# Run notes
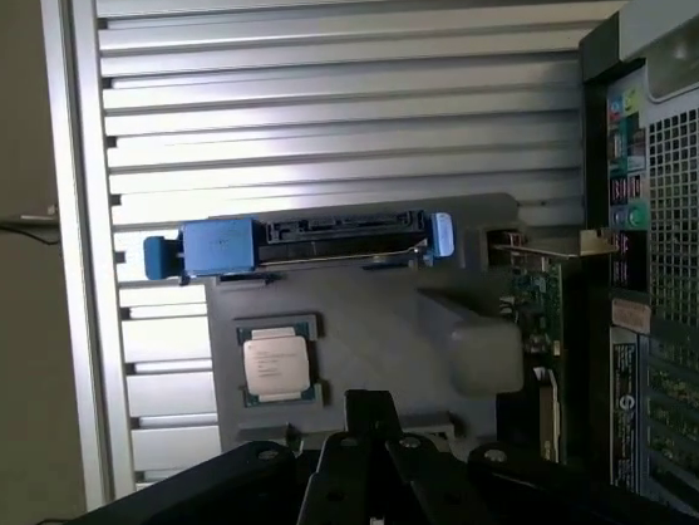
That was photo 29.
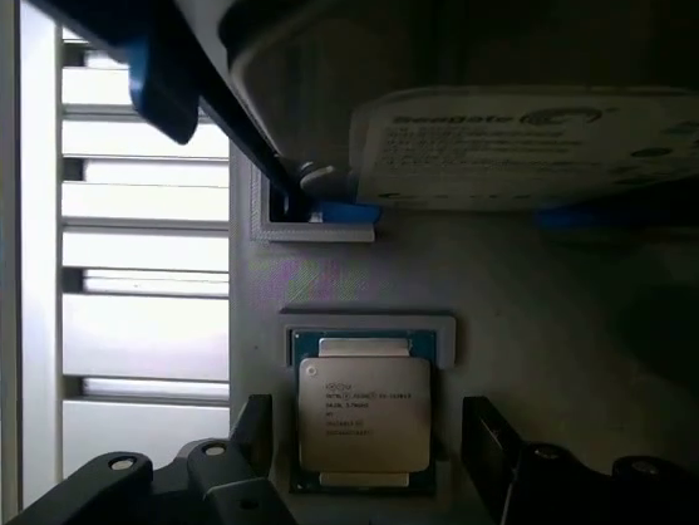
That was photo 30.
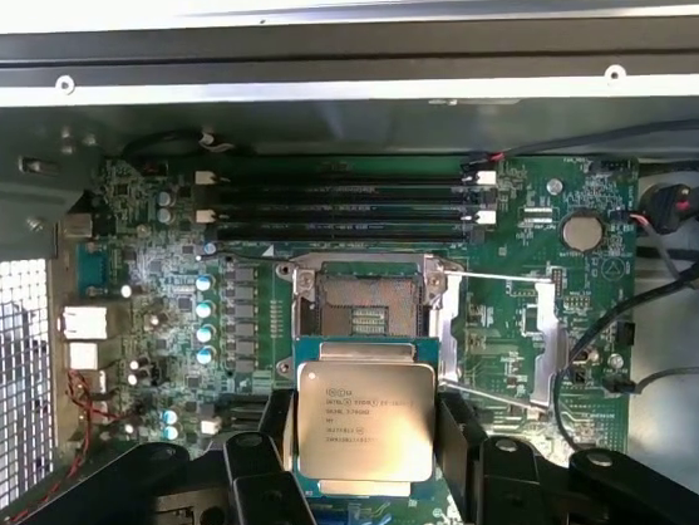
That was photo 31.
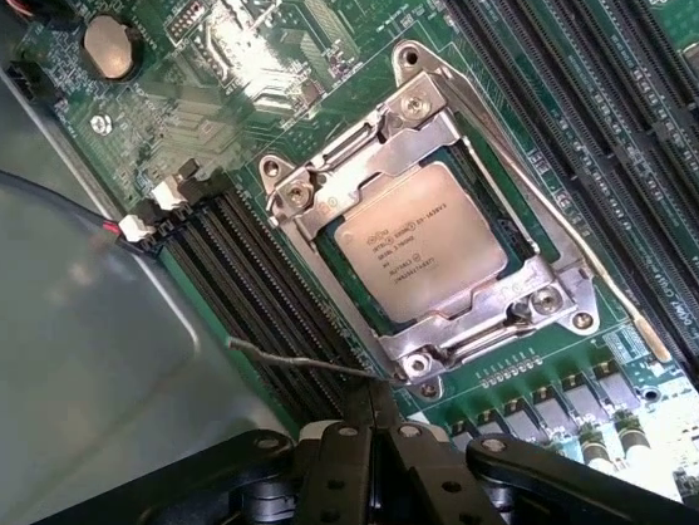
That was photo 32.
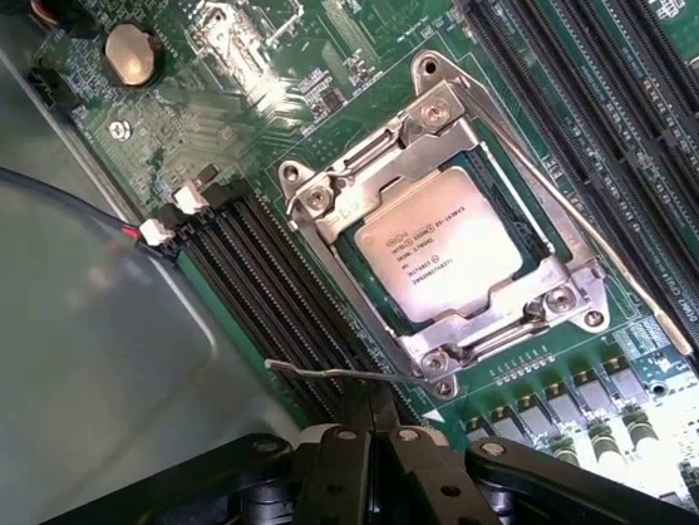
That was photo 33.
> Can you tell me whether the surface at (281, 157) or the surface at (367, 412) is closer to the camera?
The surface at (367, 412).
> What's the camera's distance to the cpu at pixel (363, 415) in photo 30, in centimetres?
Somewhere near 15.1cm.
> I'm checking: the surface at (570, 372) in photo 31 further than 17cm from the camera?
Yes.
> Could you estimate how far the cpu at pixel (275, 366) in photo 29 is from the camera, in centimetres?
I'd say 31.5cm.
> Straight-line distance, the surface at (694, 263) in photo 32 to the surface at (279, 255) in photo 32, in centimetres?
Around 12.6cm.
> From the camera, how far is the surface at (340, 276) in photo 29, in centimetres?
33.0cm from the camera.
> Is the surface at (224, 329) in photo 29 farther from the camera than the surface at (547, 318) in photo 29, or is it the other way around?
the surface at (224, 329) in photo 29
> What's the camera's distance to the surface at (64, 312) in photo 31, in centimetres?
Depth: 25.6cm.
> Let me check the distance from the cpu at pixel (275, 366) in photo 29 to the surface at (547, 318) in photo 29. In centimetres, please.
The distance is about 16.5cm.
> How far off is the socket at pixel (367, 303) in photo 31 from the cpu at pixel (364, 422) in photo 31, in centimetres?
It's about 13.4cm.
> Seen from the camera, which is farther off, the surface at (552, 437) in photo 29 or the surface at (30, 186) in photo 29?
That's the surface at (30, 186) in photo 29.
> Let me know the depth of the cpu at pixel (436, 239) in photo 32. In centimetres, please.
Its depth is about 15.2cm.
